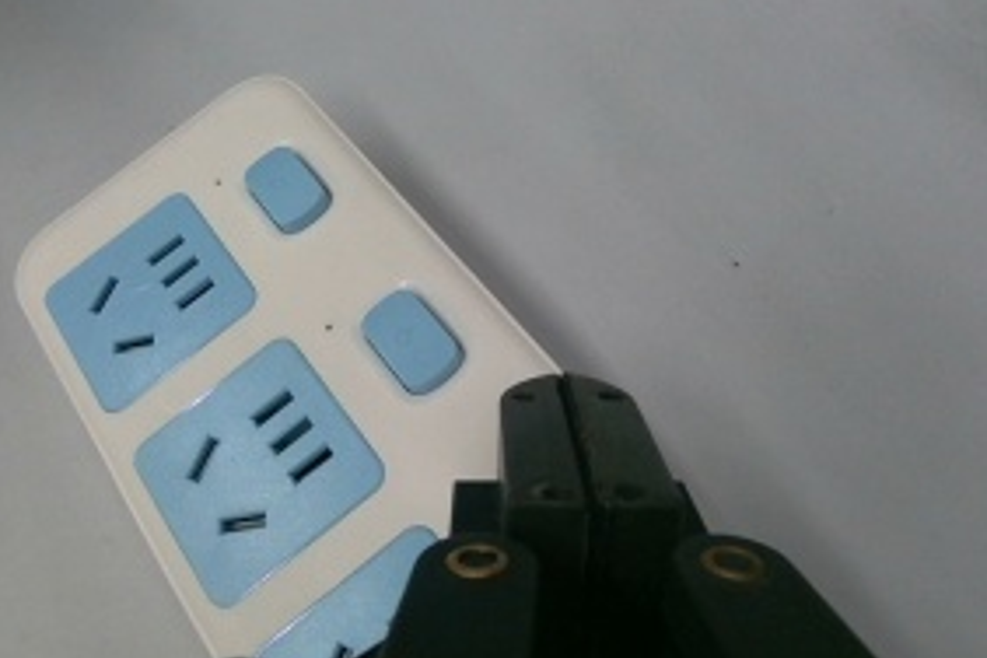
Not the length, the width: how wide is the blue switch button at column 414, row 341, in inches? 0.4 in
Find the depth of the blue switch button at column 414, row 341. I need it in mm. 126 mm
